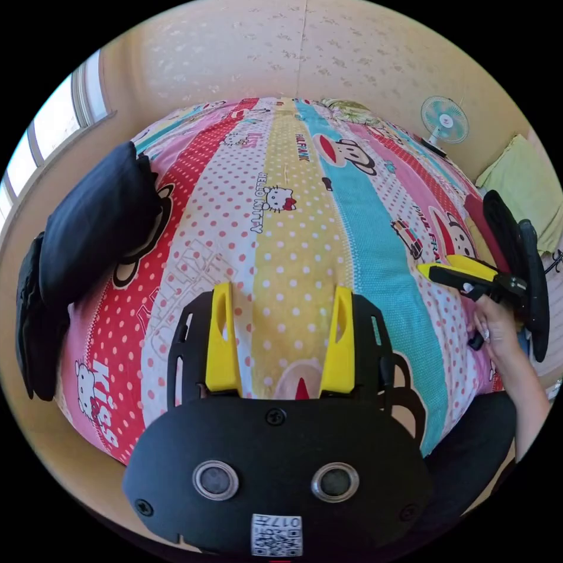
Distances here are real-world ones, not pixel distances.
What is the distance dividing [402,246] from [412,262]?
32 millimetres

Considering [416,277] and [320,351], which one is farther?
[416,277]

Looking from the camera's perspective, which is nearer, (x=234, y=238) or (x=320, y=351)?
(x=320, y=351)

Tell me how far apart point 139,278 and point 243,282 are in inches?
6.14

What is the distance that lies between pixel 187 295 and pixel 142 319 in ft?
0.223

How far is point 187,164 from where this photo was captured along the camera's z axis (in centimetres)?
31.0

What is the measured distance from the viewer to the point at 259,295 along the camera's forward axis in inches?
7.24

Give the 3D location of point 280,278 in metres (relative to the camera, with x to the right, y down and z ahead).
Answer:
(-0.001, -0.004, 0.195)

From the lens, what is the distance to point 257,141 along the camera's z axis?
0.373 meters

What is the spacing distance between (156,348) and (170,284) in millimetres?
80

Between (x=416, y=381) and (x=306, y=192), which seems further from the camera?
(x=306, y=192)

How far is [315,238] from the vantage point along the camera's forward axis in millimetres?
227

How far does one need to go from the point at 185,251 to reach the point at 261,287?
0.391 feet

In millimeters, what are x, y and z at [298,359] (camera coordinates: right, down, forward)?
(17, 77, 154)

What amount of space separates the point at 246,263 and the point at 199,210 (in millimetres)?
135

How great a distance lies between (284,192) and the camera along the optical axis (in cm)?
26.8

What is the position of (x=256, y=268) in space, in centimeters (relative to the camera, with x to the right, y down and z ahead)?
(-3.0, -1.5, 19.9)

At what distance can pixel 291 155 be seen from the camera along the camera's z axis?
0.341 meters

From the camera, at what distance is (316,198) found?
0.887ft

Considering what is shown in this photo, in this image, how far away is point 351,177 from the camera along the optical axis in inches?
12.95

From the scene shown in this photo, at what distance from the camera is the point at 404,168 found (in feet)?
1.349
